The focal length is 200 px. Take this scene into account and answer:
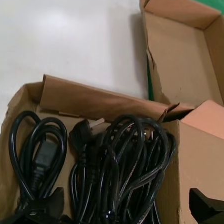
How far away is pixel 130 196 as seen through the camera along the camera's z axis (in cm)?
22.4

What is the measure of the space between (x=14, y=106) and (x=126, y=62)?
0.214m

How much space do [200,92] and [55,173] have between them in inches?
12.41

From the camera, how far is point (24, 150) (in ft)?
0.729

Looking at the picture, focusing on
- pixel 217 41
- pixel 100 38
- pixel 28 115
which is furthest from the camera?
pixel 217 41

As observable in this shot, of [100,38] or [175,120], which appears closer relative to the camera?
[175,120]

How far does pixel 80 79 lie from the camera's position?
308 mm

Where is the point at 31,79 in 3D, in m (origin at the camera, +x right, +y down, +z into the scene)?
(-0.115, -0.046, 0.280)

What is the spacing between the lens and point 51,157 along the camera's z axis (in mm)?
231

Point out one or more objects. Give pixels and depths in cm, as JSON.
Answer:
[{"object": "empty box", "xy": [186, 57], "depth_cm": 41.3}]

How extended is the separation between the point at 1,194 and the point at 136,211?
147mm

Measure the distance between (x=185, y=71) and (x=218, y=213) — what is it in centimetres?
33.2

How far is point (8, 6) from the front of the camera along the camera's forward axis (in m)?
0.305

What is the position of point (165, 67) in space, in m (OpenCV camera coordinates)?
(0.102, -0.085, 0.377)

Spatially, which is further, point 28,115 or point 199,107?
point 199,107

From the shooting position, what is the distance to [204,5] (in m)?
0.412

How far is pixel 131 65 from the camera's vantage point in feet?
1.158

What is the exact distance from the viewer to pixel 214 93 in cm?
40.8
